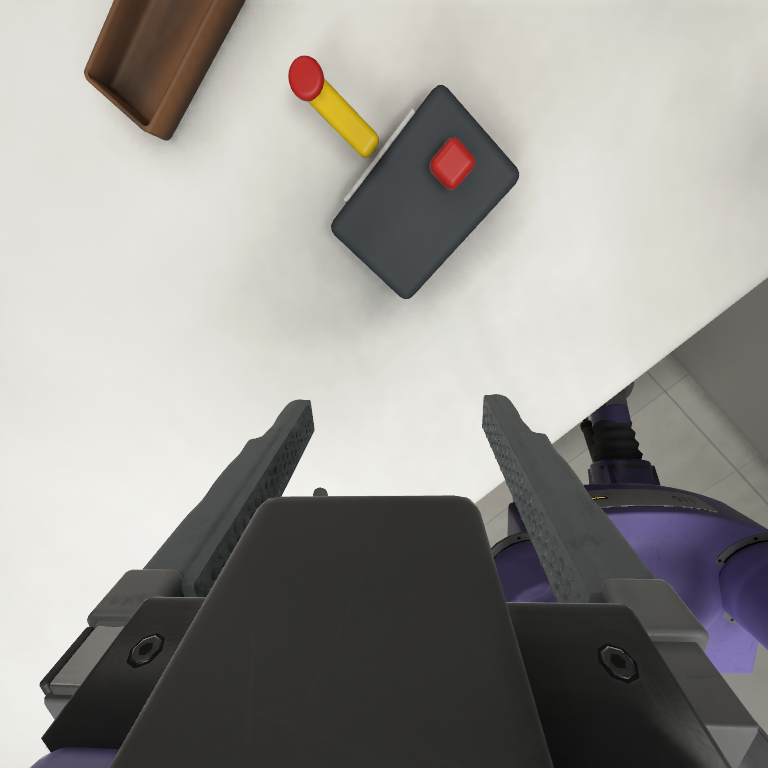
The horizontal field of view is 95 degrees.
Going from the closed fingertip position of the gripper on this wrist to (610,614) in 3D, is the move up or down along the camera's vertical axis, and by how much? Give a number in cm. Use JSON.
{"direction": "down", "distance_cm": 2.1}

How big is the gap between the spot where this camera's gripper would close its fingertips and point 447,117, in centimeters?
22.4

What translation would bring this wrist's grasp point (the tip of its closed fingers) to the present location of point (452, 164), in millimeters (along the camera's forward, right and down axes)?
(76, 42, -167)

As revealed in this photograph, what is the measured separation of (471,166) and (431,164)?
0.092 feet

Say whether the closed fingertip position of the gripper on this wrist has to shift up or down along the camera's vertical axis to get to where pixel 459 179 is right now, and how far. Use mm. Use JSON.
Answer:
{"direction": "up", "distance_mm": 159}

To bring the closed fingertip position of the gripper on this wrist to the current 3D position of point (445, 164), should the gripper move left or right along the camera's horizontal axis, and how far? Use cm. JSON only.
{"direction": "right", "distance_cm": 3.7}

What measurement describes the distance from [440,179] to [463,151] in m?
0.022

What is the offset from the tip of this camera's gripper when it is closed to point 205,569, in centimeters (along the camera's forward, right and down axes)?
(-8.9, -4.6, 2.8)

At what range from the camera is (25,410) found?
419 mm

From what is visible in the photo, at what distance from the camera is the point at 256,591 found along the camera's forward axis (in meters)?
0.036

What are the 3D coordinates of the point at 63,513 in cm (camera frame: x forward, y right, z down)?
(47.5, -43.5, 17.6)

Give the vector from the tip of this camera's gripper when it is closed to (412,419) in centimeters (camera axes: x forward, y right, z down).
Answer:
(22.6, 2.6, 2.6)

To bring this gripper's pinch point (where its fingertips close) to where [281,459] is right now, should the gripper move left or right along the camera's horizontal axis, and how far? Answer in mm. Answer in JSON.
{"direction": "left", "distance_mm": 43}

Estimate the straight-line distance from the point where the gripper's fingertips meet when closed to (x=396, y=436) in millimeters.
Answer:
240

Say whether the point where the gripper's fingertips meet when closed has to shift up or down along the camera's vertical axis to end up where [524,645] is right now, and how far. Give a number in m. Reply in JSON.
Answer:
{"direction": "down", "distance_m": 0.023}

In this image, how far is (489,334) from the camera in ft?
1.163

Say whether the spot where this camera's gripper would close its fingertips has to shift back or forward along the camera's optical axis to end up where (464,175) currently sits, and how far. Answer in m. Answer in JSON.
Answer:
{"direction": "forward", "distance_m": 0.080}

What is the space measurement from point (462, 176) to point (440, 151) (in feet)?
0.074

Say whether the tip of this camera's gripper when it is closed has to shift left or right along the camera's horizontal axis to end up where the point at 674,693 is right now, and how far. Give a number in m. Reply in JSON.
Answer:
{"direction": "right", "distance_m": 0.030}

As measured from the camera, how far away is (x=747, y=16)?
0.850ft
